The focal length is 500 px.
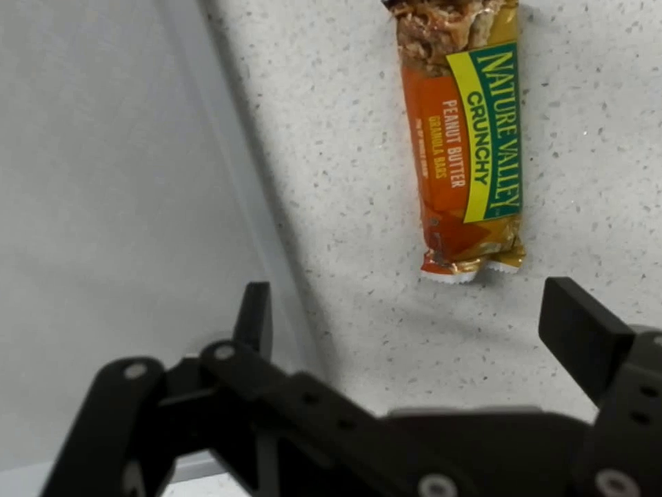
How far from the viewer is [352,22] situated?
201 mm

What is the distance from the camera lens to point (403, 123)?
21.8 cm

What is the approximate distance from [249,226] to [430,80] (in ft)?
0.336

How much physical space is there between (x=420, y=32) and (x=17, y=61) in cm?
16.2

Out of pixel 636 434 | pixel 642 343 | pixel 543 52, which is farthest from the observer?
pixel 543 52

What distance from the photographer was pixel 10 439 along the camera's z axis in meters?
0.286

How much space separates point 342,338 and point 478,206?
0.101 m

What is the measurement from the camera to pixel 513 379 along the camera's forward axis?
0.901 ft

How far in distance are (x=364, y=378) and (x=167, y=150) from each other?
15.5 centimetres

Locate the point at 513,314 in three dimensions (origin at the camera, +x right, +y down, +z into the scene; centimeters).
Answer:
(9.2, 3.3, 25.8)

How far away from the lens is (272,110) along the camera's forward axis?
0.214 m

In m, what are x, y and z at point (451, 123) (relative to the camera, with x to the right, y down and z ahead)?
(0.046, -0.048, 0.194)

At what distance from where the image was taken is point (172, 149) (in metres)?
0.218

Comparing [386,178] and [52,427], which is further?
[52,427]

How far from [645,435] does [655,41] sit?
18.6 cm

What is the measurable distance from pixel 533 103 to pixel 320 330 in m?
0.145

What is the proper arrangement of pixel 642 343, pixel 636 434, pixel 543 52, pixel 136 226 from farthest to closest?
pixel 136 226 > pixel 543 52 > pixel 642 343 > pixel 636 434

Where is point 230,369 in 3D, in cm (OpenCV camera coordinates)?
(-2.1, 2.5, 10.5)

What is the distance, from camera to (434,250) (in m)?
0.226

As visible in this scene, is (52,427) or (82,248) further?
(52,427)

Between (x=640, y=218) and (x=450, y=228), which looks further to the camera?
(x=640, y=218)

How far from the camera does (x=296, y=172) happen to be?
0.742ft

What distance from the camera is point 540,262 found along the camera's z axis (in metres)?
0.246
